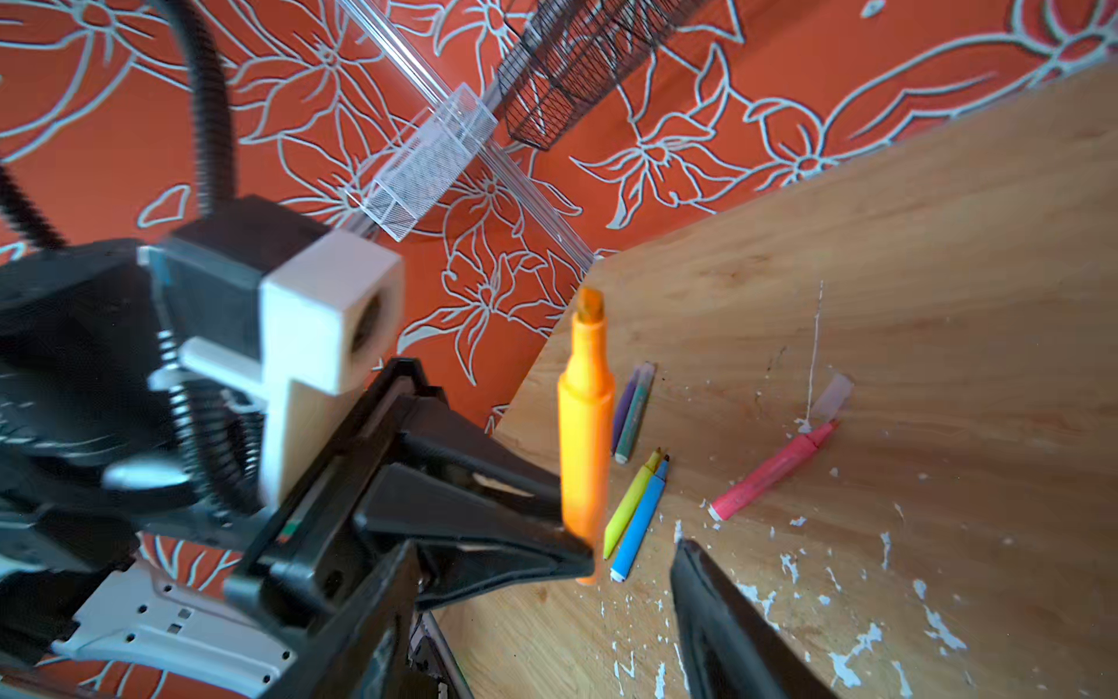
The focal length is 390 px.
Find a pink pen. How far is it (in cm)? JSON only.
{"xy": [805, 445], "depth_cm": 31.3}
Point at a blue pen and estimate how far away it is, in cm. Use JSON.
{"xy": [630, 544], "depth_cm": 37.8}
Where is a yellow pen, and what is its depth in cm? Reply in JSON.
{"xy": [630, 501], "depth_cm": 40.9}
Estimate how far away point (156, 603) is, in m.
0.343
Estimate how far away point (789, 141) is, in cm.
55.3
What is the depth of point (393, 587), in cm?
7.9
